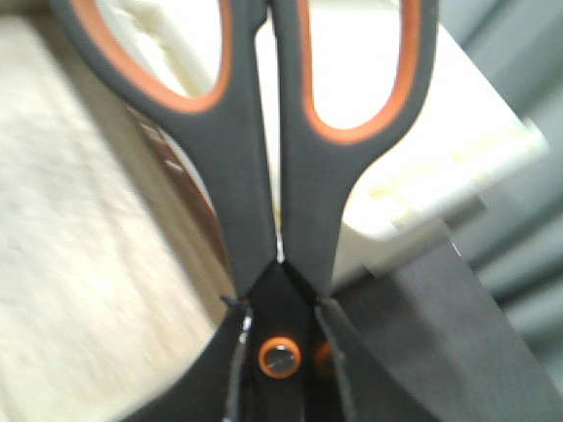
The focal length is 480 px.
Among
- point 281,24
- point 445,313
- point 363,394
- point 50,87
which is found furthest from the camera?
point 445,313

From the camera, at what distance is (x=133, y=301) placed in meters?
0.312

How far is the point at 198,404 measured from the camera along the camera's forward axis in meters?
0.073

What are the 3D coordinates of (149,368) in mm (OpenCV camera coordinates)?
(-81, 97, 294)

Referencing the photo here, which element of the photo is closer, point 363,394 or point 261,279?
point 363,394

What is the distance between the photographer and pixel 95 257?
31.6 centimetres

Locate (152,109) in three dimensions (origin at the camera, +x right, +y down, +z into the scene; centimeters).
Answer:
(-2.6, -2.1, 9.8)

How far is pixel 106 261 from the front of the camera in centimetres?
31.8

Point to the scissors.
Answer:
(276,178)

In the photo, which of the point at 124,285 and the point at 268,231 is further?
the point at 124,285

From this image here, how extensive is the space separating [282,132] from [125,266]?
252 millimetres

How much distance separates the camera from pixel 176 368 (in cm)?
30.1

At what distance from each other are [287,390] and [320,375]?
32 millimetres

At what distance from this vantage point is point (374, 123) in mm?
105

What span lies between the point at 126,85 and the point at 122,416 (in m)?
0.235

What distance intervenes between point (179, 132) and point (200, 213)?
10.61 inches

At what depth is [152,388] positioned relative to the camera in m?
0.289

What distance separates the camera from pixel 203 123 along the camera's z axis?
0.098m
